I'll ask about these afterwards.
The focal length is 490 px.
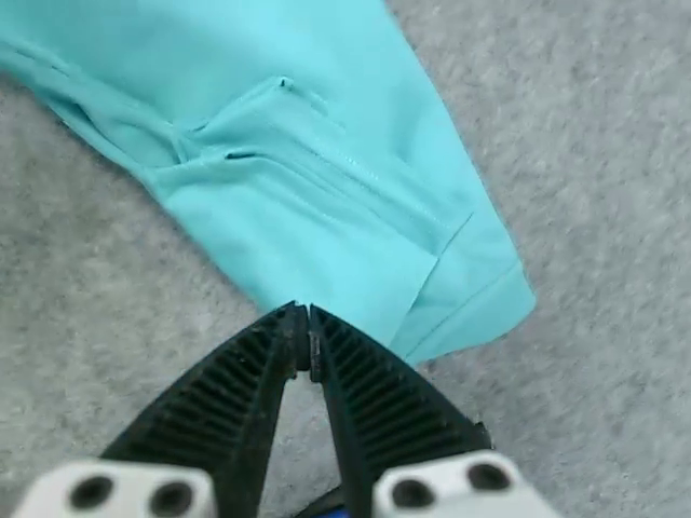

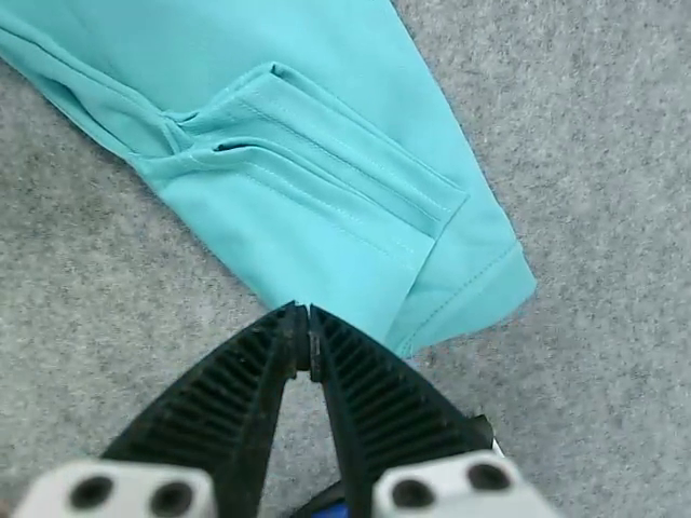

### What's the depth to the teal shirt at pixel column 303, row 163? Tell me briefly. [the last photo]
214 mm.

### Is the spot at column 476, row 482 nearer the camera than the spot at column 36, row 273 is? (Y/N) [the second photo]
Y

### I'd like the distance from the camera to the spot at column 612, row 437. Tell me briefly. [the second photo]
305 mm from the camera.

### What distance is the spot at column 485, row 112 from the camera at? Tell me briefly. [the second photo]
About 228 mm.

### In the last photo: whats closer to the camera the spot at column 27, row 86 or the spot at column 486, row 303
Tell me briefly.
Closer: the spot at column 27, row 86

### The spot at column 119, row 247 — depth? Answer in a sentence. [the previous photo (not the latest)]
The camera is 223 mm from the spot at column 119, row 247.

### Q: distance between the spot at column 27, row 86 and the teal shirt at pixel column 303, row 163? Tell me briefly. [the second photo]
Around 116 mm, point to point.

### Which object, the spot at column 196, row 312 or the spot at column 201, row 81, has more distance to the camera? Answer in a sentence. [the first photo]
The spot at column 196, row 312 is the farther one.

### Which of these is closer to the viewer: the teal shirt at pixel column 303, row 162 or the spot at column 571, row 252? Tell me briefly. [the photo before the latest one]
The teal shirt at pixel column 303, row 162, I think.

